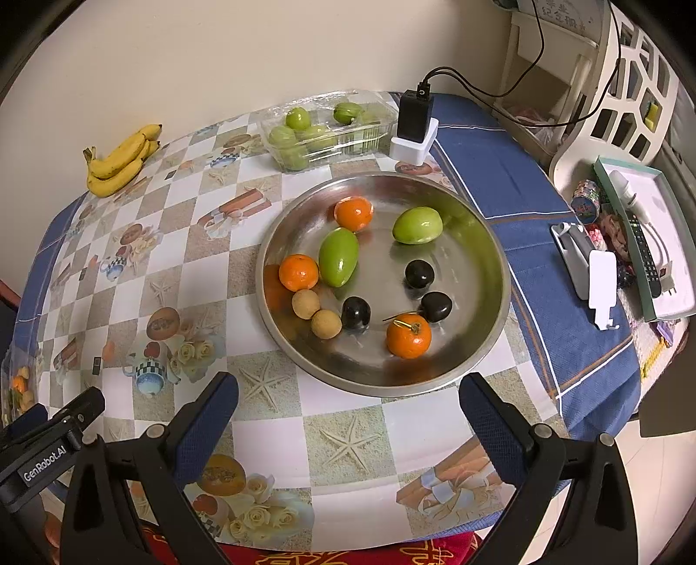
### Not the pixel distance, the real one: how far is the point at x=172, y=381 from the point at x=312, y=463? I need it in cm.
16.0

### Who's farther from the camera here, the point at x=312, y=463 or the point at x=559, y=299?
point at x=559, y=299

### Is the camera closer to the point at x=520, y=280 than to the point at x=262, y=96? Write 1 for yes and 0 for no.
1

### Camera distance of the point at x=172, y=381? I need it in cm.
21.8

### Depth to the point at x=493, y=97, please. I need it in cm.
42.4

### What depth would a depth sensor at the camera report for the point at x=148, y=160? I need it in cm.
41.1

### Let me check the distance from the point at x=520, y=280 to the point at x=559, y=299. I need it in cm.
5.8

